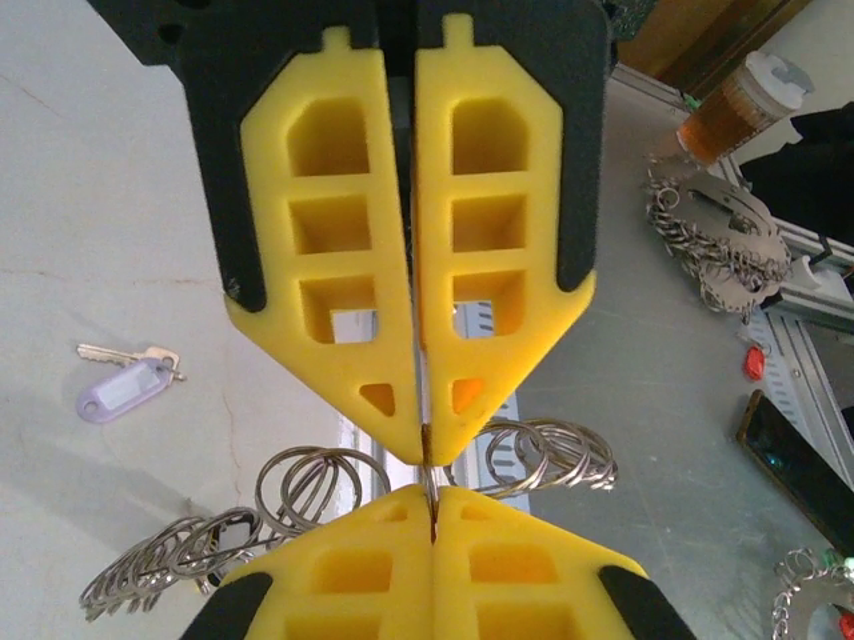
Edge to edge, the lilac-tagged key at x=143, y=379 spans 2.1 centimetres.
